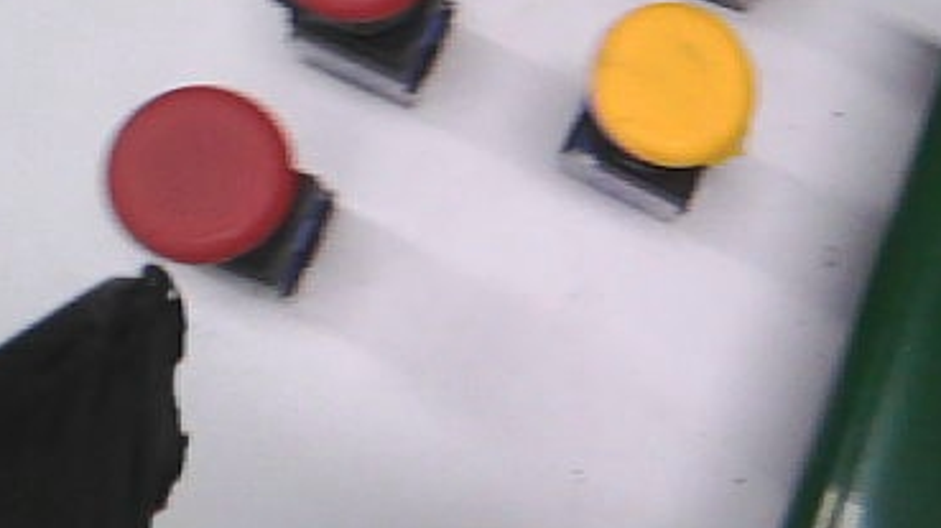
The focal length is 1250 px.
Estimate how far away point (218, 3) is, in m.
0.352
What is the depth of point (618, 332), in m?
0.340
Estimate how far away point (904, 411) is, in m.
0.273
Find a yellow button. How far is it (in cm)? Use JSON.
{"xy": [671, 80], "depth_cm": 28.4}
